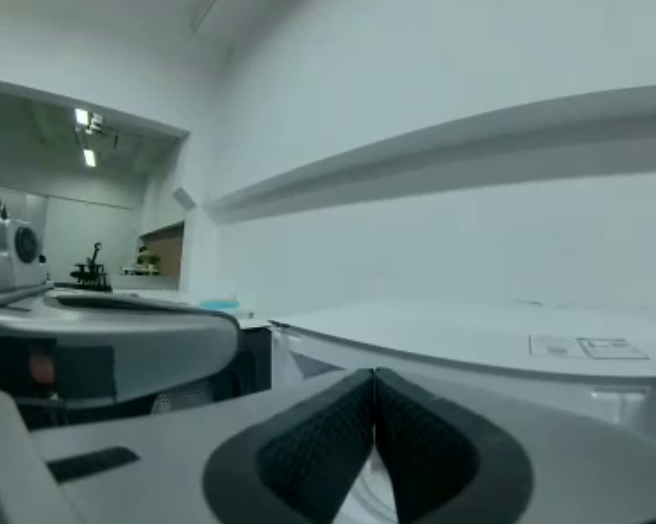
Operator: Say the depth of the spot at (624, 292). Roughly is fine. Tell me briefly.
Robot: Approximately 39 centimeters.
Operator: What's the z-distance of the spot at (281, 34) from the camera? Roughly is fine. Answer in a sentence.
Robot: It's 139 centimeters away.
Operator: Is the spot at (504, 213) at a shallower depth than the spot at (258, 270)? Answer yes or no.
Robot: yes
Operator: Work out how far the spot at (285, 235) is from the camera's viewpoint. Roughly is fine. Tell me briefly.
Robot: 139 centimeters from the camera.
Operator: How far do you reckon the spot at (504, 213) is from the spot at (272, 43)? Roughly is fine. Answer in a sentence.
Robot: It comes to 177 centimeters.
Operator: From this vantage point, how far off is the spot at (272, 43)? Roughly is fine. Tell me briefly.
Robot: Depth: 147 centimeters.
